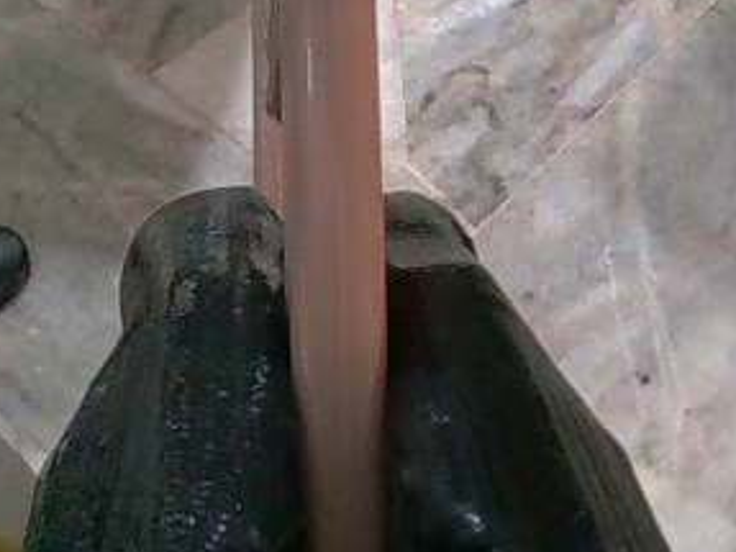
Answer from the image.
- point (460, 250) depth value: 7.4 centimeters
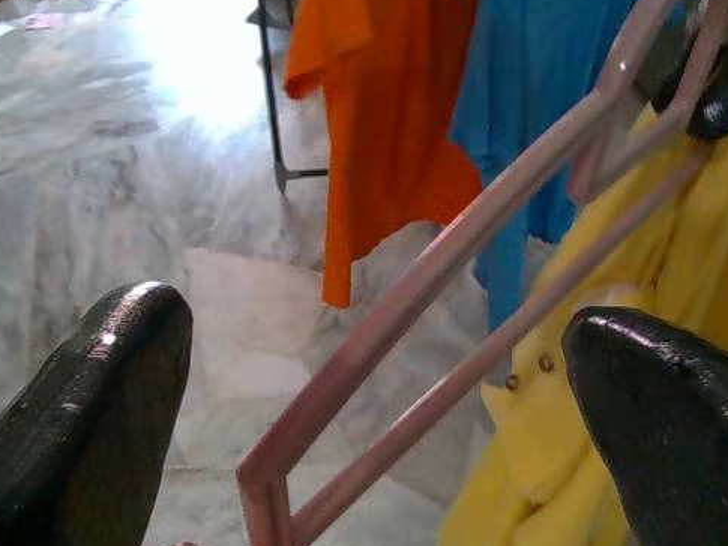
- point (74, 444) depth value: 6.1 centimeters
